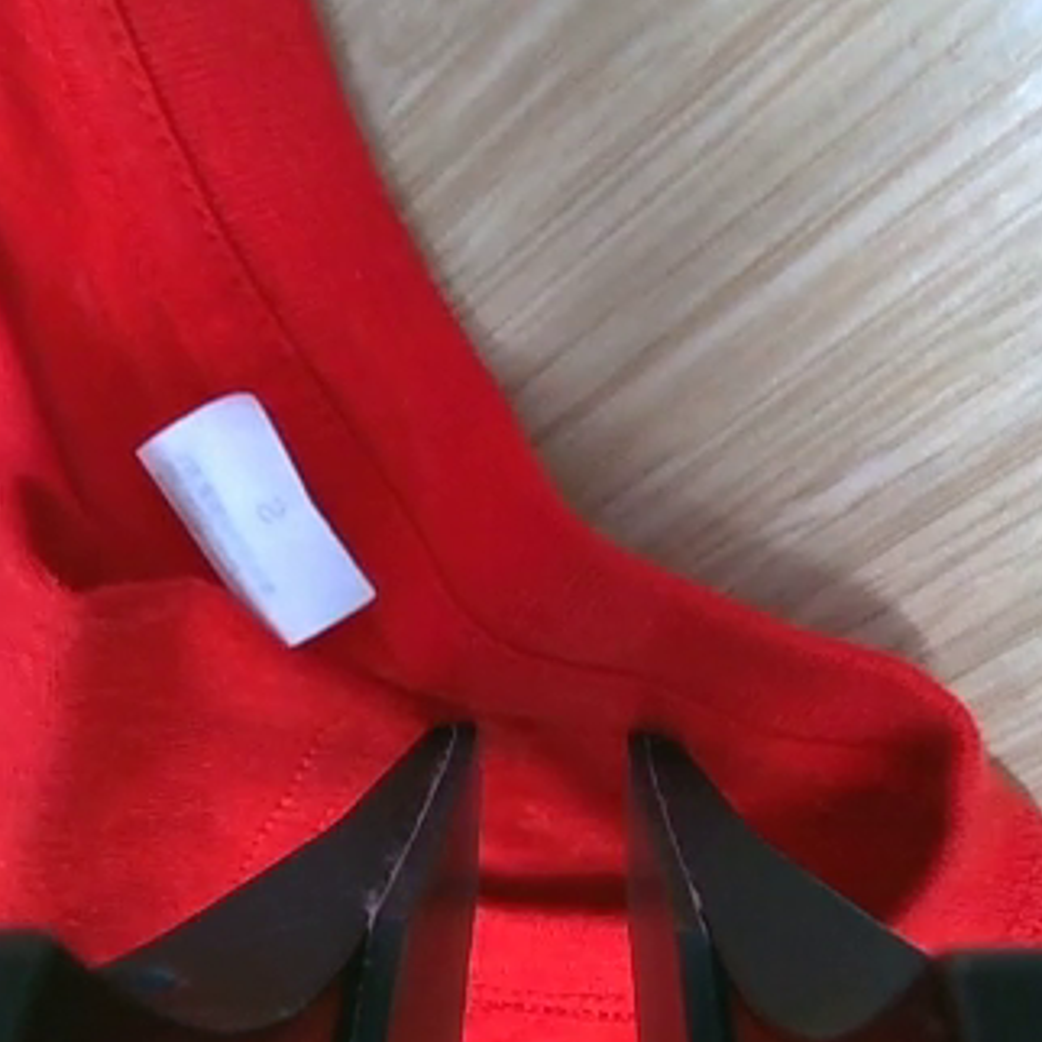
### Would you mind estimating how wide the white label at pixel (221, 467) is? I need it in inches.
0.5 in

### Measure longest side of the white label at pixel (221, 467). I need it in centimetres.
2.6 cm

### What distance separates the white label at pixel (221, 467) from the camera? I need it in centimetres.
13.0 cm

